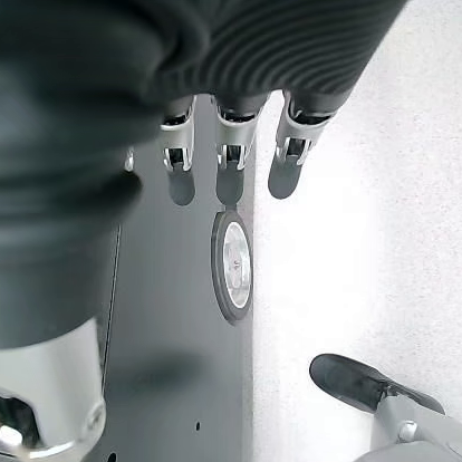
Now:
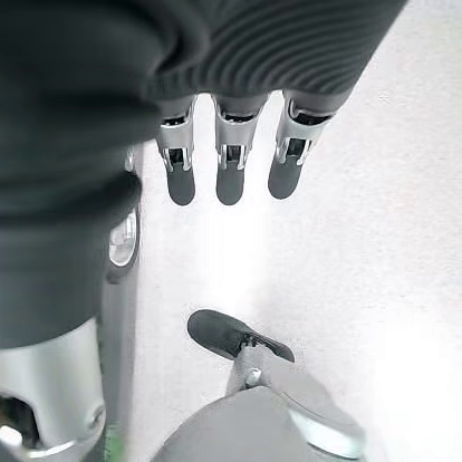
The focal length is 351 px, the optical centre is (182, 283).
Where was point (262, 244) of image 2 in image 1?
[391, 283]
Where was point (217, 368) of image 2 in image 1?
[347, 419]
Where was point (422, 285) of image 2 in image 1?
out of view
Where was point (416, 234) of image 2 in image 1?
out of view
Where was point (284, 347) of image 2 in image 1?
[430, 399]
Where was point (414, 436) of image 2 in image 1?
out of view
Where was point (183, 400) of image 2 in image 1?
[309, 452]
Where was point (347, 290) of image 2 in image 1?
out of view
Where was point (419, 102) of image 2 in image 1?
out of view
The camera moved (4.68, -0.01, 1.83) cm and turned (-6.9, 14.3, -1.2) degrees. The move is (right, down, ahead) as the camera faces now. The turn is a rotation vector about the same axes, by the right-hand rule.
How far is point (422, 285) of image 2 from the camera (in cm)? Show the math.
Same point in image 1: out of view, so can't triangulate
Depth by eye ≈ 55.3 cm
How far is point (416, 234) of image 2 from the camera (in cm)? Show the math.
Same point in image 1: out of view, so can't triangulate
Depth by eye ≈ 56.4 cm
